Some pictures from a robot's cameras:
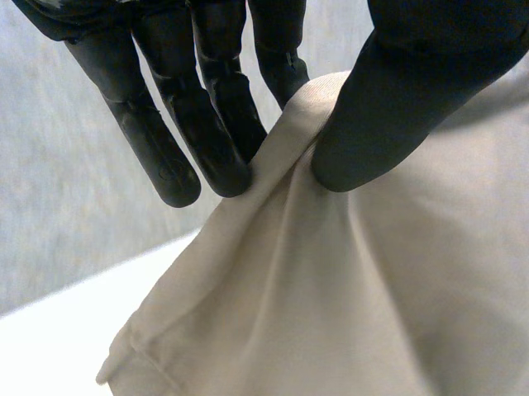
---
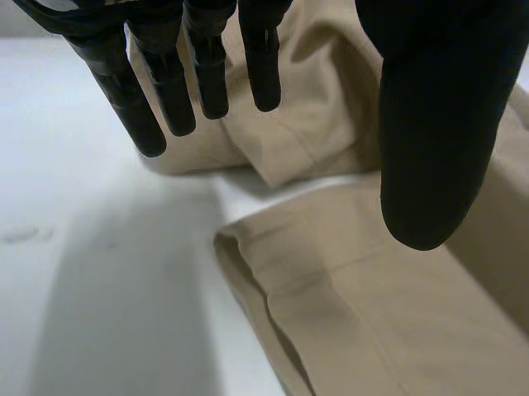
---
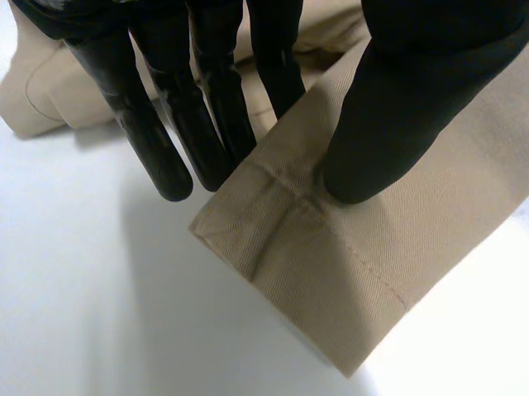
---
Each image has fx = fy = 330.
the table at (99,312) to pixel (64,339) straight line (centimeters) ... 2.1
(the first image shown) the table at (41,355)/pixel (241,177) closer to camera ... pixel (241,177)
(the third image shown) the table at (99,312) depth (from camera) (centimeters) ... 17.5
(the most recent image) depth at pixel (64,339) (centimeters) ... 17.1
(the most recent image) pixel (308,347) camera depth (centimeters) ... 16.2
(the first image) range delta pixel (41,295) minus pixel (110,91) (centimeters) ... 44.1
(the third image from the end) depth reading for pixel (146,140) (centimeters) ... 11.2
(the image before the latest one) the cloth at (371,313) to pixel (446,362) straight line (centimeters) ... 3.5
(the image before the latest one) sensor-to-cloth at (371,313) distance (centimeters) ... 15.3
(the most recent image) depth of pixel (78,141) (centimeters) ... 22.3
